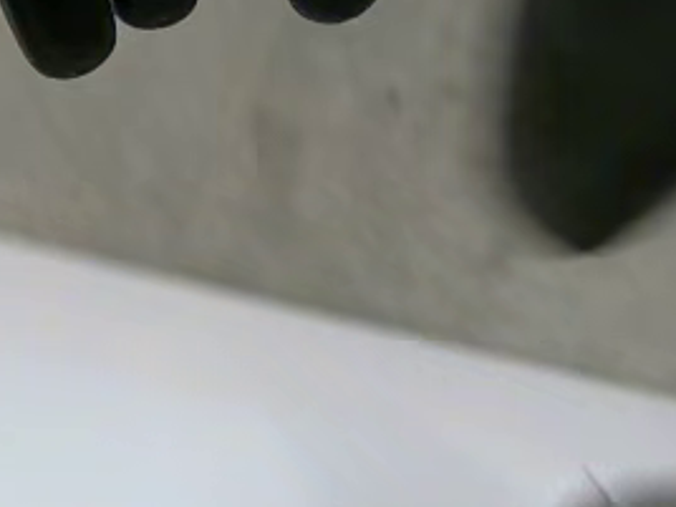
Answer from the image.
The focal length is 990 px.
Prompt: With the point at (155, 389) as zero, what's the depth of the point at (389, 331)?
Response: 21.5 centimeters

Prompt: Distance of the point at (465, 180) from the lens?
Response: 67.8 centimeters

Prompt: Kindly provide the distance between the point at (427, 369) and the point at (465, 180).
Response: 13.0 centimeters

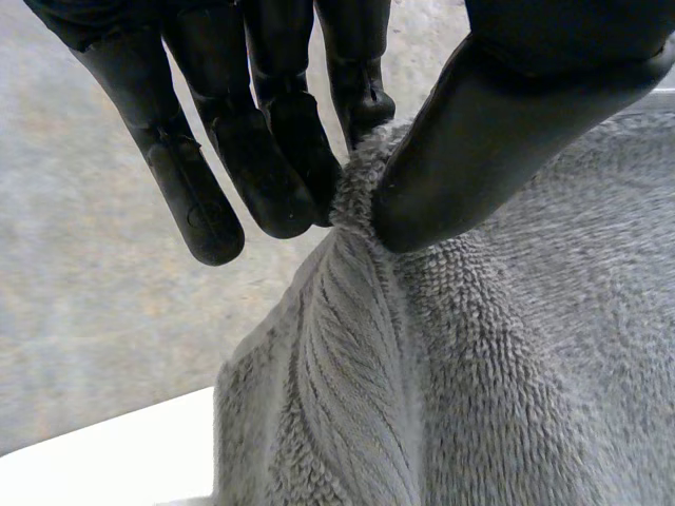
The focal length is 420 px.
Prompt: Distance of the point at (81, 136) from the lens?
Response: 54.0 centimeters

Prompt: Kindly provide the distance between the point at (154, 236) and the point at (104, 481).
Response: 30.8 centimeters

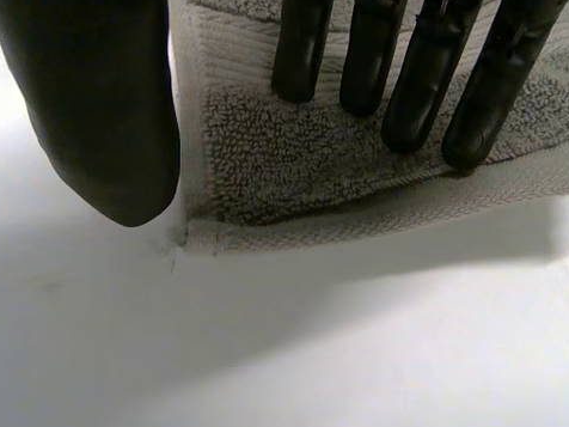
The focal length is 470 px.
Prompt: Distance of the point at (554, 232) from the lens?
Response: 19.2 centimeters

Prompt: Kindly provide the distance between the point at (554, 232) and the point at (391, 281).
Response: 9.1 centimeters

